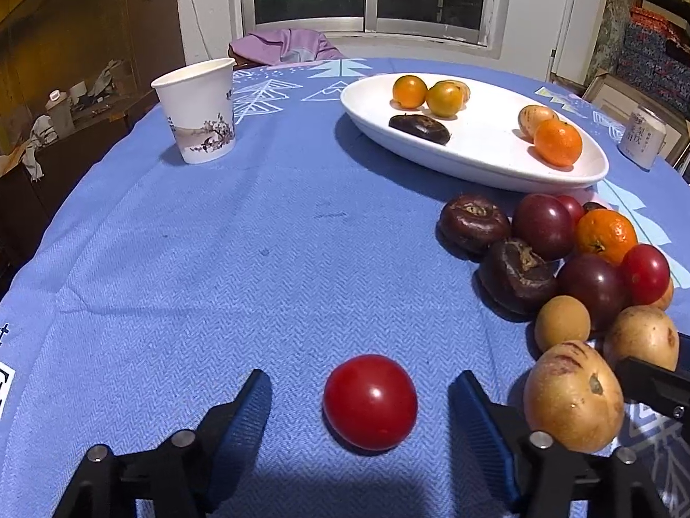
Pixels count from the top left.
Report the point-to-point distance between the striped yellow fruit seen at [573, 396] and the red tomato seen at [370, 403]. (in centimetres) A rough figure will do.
7
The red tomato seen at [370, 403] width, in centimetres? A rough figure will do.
3
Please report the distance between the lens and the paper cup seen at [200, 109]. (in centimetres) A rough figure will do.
20
